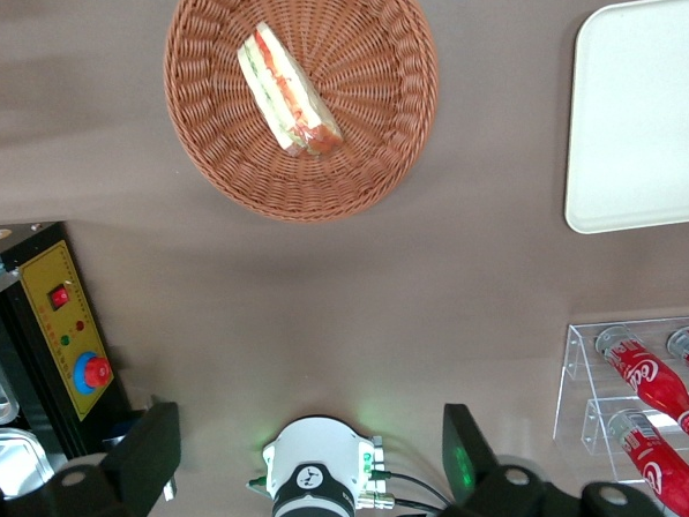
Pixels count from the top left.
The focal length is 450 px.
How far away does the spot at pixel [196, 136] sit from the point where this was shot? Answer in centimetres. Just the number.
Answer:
51.3
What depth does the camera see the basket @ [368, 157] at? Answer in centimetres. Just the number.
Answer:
54.8
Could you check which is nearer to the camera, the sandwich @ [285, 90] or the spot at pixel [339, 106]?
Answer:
sandwich @ [285, 90]
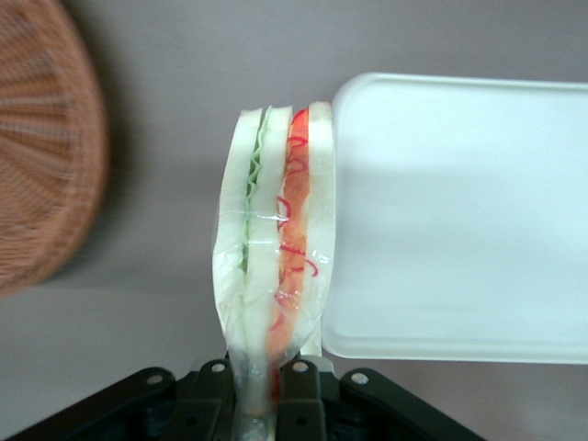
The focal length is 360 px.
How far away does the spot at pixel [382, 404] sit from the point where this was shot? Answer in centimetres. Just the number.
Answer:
9.7
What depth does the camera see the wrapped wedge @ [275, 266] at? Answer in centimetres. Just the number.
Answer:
13.1
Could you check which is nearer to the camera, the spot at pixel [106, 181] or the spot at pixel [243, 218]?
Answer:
spot at pixel [243, 218]
